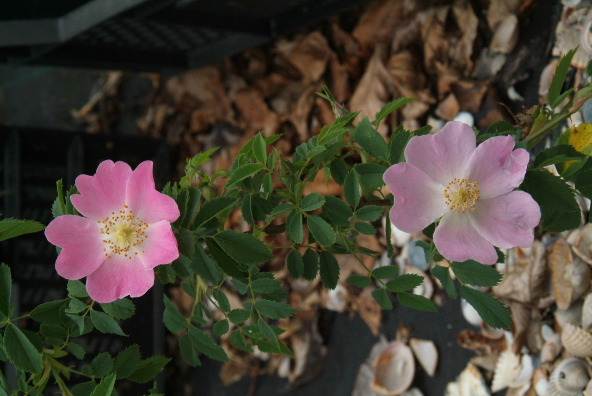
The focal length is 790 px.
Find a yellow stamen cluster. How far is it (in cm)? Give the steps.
Pixel: (123, 233)
Edges: (120, 254), (126, 205)
Apparent size = sqrt((126 - 120)^2 + (254 - 205)^2) = 49 px
Physical size ≈ 1.6 cm
Distance = focal length * physical size / apparent size = 790 * 1.6 / 49 = 25.8 cm
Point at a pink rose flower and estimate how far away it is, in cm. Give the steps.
Pixel: (463, 194)
Edges: (399, 163), (532, 228)
Apparent size = sqrt((532 - 399)^2 + (228 - 163)^2) = 148 px
Physical size ≈ 4.5 cm
Distance = focal length * physical size / apparent size = 790 * 4.5 / 148 = 24.0 cm
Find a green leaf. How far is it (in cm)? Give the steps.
Pixel: (552, 201)
Edges: (531, 170), (572, 228)
Apparent size = sqrt((572 - 531)^2 + (228 - 170)^2) = 71 px
Physical size ≈ 2.2 cm
Distance = focal length * physical size / apparent size = 790 * 2.2 / 71 = 24.5 cm
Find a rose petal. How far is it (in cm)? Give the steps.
Pixel: (507, 219)
Edges: (471, 221), (540, 217)
Apparent size = sqrt((540 - 471)^2 + (221 - 217)^2) = 69 px
Physical size ≈ 2.1 cm
Distance = focal length * physical size / apparent size = 790 * 2.1 / 69 = 24.0 cm
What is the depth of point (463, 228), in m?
0.24
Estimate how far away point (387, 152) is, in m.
0.25
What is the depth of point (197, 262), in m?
0.25
